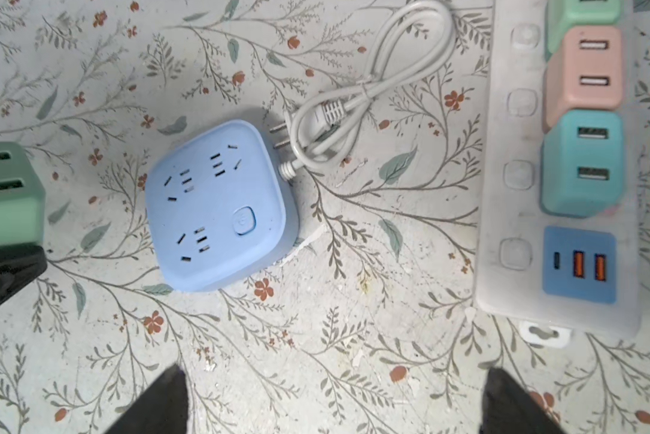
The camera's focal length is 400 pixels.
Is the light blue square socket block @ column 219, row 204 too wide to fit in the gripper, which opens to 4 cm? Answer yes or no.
yes
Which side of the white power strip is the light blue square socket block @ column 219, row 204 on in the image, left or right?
left
